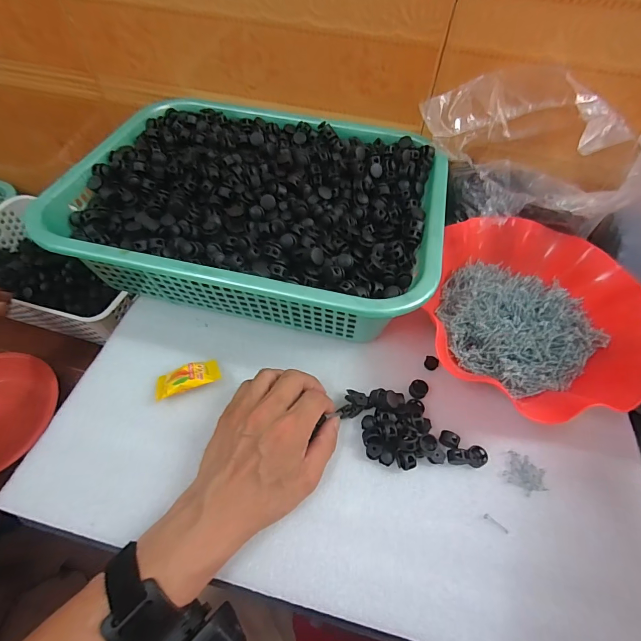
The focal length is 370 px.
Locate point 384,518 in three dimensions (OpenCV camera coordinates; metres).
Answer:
(0.051, 0.159, 0.297)

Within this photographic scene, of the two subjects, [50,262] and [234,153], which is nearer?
[234,153]

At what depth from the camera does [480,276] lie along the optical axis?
0.410m

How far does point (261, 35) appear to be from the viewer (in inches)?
16.65

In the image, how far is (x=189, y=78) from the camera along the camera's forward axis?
496mm

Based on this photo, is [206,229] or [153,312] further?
[153,312]

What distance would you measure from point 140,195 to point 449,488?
43.0 cm

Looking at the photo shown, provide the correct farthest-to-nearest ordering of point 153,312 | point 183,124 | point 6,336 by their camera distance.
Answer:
point 6,336 > point 183,124 > point 153,312

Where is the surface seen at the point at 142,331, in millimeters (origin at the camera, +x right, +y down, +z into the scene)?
(-187, 12, 389)

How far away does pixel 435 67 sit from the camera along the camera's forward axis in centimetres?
40.8

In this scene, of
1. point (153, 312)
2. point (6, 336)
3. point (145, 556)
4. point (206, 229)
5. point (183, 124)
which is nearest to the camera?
point (145, 556)

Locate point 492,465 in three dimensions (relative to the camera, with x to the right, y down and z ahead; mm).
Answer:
(151, 128, 325)

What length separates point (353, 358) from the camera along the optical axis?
1.245 ft

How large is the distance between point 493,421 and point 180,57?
0.563 m

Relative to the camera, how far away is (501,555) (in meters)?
0.285

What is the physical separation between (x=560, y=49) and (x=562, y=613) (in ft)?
1.624

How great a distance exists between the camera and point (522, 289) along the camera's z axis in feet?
1.330

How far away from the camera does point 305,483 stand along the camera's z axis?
0.952 feet

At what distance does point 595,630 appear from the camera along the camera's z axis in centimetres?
26.2

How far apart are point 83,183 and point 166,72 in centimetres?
21.4

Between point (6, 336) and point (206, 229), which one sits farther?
point (6, 336)

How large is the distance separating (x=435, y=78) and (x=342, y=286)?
281mm

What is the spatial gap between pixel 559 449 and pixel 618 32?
0.395 m
